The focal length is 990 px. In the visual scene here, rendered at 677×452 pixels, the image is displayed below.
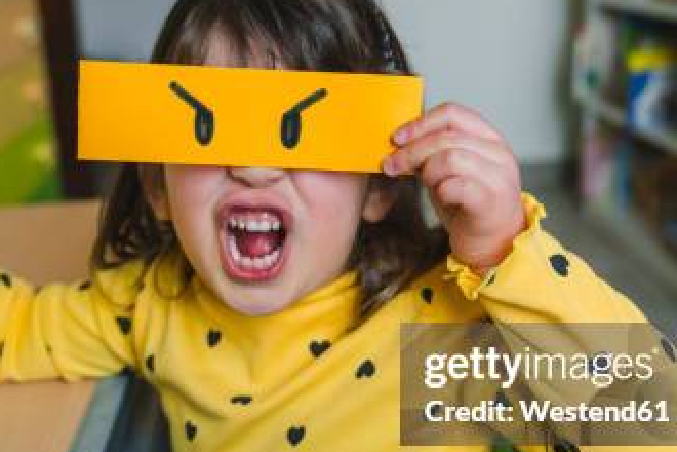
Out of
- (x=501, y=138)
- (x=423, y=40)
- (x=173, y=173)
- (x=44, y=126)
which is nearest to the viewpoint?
(x=501, y=138)

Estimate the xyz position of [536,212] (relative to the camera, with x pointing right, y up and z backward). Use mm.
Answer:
(106, 7, -538)

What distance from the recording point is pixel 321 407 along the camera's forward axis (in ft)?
2.19

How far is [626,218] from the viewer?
9.43 ft

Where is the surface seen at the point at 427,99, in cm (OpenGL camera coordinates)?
(5, 8, -61)

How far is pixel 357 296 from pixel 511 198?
185 mm

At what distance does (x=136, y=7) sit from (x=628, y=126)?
258 centimetres

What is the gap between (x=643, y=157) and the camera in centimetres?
283

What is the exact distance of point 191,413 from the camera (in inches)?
27.6

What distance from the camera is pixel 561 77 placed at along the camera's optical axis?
3336mm

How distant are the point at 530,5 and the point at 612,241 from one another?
90 cm

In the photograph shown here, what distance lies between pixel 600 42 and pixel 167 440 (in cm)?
246

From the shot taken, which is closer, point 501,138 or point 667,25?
point 501,138

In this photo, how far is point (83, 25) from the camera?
4436 mm

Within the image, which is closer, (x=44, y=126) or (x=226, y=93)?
(x=226, y=93)

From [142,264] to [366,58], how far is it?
23cm

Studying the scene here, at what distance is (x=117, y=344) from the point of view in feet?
2.31

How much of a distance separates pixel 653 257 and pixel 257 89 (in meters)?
2.21

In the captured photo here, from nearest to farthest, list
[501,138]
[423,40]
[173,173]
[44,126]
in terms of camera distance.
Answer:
1. [501,138]
2. [173,173]
3. [44,126]
4. [423,40]

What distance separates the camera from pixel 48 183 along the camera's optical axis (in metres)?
2.45

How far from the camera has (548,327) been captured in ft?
1.76

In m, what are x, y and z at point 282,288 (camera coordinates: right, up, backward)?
(-0.04, -0.04, -0.62)
